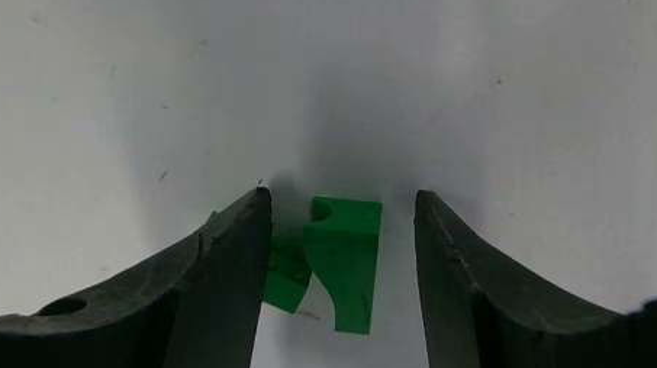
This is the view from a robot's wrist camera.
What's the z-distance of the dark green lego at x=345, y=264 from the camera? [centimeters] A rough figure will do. Estimated at 14 centimetres.
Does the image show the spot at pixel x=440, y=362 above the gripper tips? No.
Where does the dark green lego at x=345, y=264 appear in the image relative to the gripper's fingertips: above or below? In the image, the dark green lego at x=345, y=264 is below the gripper's fingertips.
